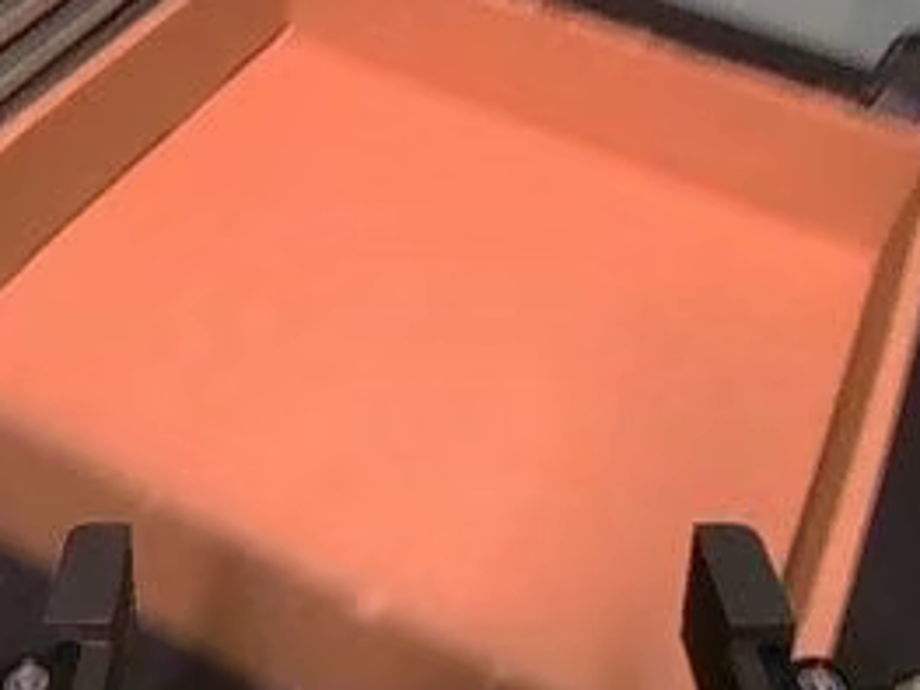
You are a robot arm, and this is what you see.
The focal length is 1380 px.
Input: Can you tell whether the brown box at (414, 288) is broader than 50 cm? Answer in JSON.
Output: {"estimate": false}
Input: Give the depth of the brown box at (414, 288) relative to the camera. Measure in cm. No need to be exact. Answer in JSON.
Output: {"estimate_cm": 35}
